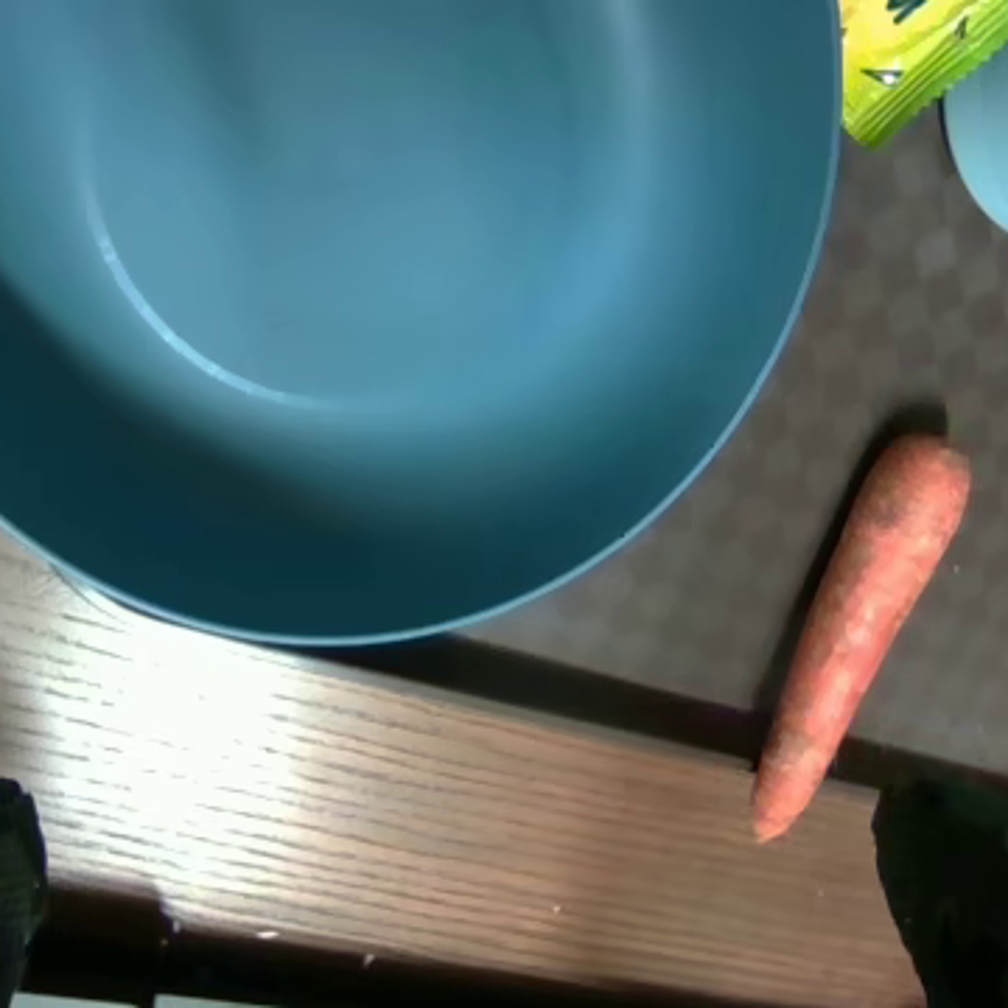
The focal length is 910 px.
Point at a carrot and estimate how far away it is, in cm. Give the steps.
Pixel: (908, 508)
Edges: (751, 824), (943, 441)
Apparent span = sqrt((943 - 751)^2 + (824 - 441)^2) = 428 px
Real span: about 13.1 cm
Depth = focal length * real span / apparent span = 910 * 13.1 / 428 = 27.9 cm
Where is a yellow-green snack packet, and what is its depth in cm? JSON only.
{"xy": [922, 43], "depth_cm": 20.3}
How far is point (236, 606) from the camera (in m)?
0.198
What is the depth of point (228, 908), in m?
0.292
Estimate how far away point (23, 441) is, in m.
0.183
